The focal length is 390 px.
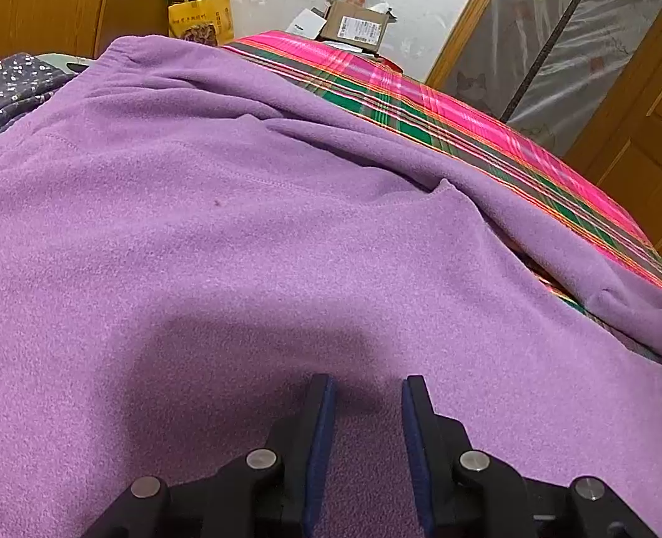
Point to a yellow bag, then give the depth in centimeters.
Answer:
(199, 17), 96.2 centimeters

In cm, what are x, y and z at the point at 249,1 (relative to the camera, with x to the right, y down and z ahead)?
(-30.0, -90.7, 105.2)

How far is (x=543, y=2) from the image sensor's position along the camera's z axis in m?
1.07

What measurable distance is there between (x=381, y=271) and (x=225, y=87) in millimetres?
168

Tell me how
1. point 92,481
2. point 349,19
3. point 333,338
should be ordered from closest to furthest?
point 92,481, point 333,338, point 349,19

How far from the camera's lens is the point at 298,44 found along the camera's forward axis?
46.2 cm

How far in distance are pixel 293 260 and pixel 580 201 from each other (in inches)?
17.86

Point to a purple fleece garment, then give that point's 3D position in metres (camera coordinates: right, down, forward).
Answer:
[249,223], at (-0.034, -0.019, 0.156)

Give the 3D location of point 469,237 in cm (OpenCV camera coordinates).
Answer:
(7.5, -1.8, 19.7)

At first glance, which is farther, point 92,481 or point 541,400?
point 541,400

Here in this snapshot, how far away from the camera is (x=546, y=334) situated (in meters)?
0.18

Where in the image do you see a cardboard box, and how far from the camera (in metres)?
(358, 26), 0.994 metres

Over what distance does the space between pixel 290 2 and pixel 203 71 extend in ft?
3.64

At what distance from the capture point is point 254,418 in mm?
105

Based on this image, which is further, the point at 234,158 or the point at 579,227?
the point at 579,227

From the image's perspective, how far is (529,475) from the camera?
0.12 metres

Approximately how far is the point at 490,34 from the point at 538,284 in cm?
146.4

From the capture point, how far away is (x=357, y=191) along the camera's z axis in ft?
0.68

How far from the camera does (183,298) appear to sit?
0.12 meters

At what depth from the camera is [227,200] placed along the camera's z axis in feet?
0.55
